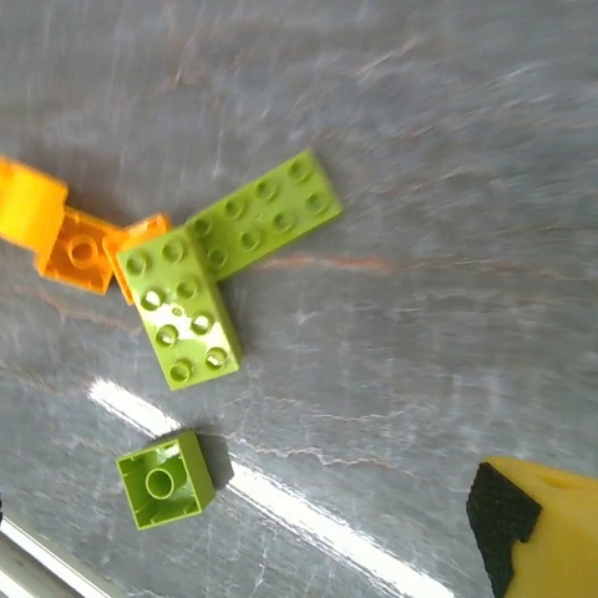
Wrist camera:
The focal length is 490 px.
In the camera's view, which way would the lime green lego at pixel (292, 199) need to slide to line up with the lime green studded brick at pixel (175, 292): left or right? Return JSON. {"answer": "left"}
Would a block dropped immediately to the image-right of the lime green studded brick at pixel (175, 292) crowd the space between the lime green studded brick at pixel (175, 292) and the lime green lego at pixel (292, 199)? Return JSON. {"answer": "yes"}
